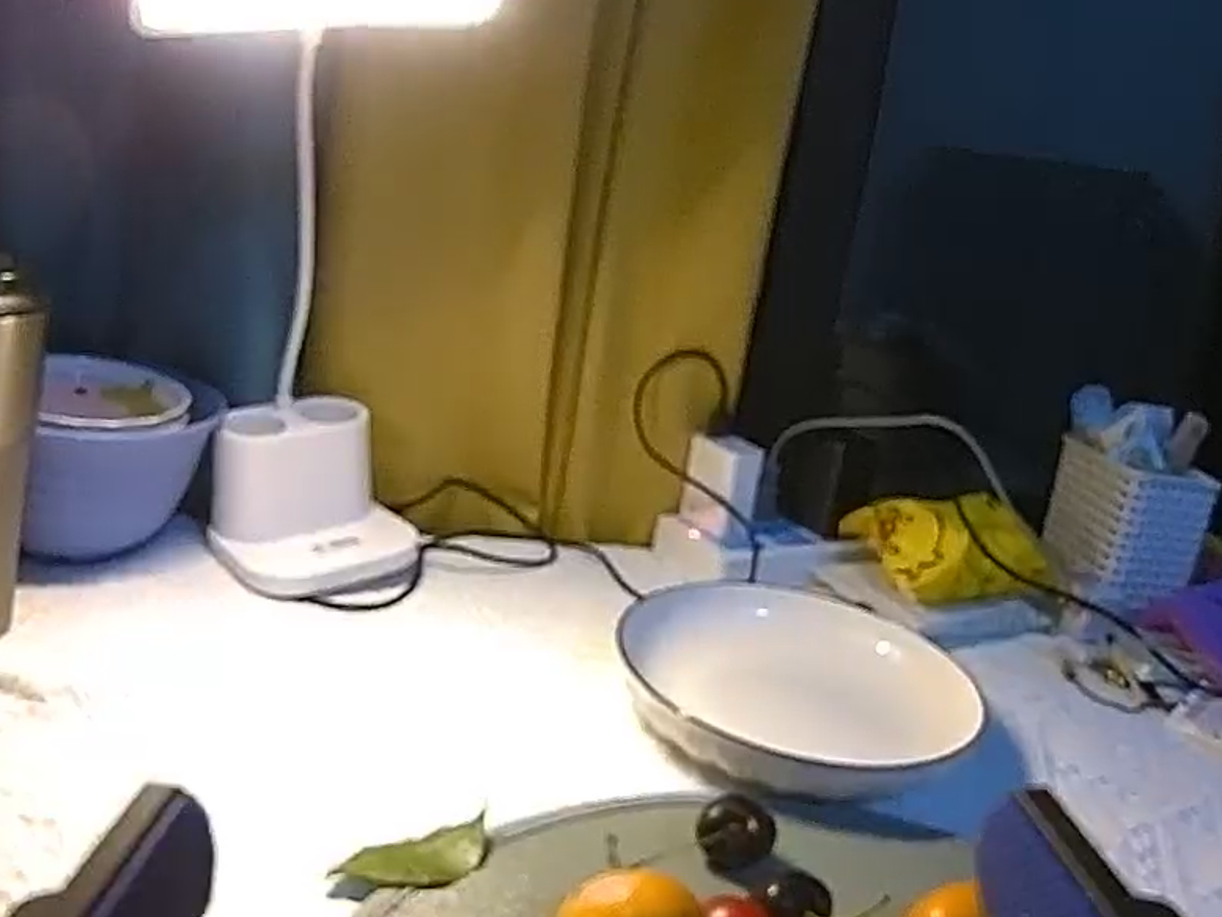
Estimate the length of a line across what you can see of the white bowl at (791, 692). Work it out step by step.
Physical size ≈ 17.2 cm
Edges: (616, 642), (975, 744)
Size in the image = sqrt((975 - 616)^2 + (744 - 642)^2) = 373 px
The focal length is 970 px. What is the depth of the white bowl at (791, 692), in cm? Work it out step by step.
Distance = focal length * physical size / size in the image = 970 * 17.2 / 373 = 44.7 cm
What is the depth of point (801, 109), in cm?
60.6
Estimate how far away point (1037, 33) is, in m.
0.66
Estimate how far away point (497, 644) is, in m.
0.47
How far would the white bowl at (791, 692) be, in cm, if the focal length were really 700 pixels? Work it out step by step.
Distance = focal length * physical size / size in the image = 700 * 17.2 / 373 = 32.3 cm
